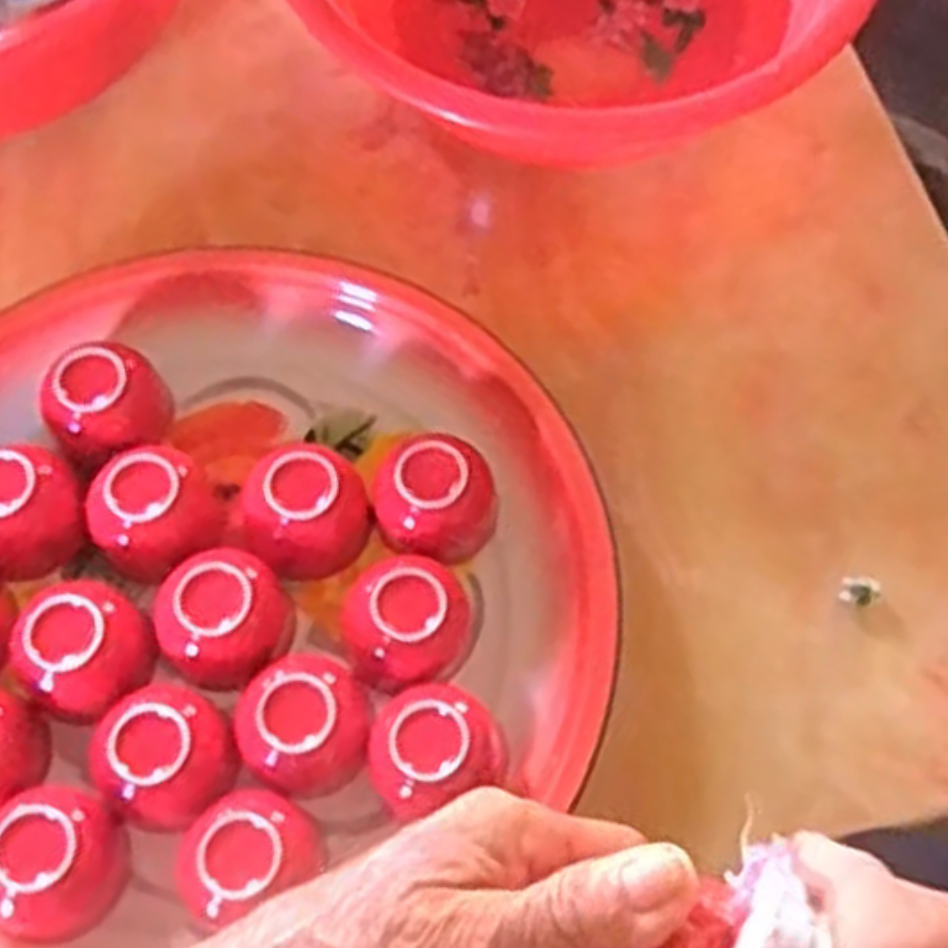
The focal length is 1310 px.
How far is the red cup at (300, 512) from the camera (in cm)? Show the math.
Endpoints: (231, 512), (369, 512)
Real size ≈ 6.0 cm
Size in pixels = 369 − 231 = 138 px
Distance from the camera = focal length × real size / size in pixels = 1310 × 6.0 / 138 = 57.0 cm
